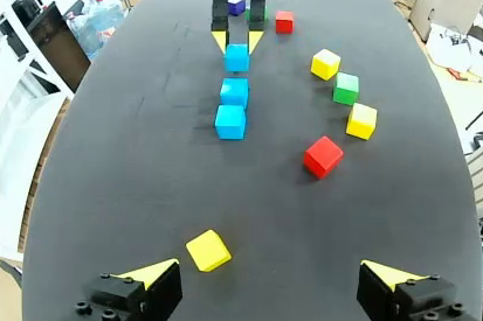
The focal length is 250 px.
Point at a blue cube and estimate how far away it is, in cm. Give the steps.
Location: (229, 117)
Endpoints: (230, 105), (230, 139)
Size in pixels = 139 - 105 = 34 px
Physical size ≈ 4.1 cm
Depth = focal length · physical size / size in pixels = 250 · 4.1 / 34 = 30.1 cm
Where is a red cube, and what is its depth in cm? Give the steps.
Location: (323, 154)
Endpoints: (312, 146), (333, 167)
Size in pixels = √((333 - 312)² + (167 - 146)²) = 30 px
Physical size ≈ 3.3 cm
Depth = focal length · physical size / size in pixels = 250 · 3.3 / 30 = 27.5 cm
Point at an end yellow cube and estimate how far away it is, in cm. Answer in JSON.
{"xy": [363, 119], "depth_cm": 27.4}
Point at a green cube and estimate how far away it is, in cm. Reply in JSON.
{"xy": [346, 84], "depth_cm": 29.8}
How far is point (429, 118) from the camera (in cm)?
31.3
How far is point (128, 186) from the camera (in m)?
0.277
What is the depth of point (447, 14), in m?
1.231
